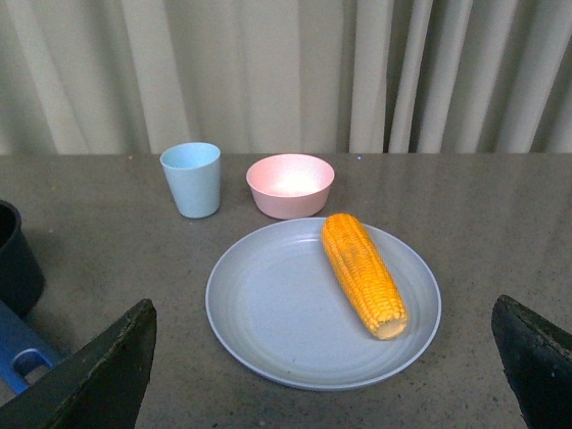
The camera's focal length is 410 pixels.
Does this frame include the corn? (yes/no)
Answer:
Yes
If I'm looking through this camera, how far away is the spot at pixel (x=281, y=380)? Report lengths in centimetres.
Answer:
32.1 cm, roughly.
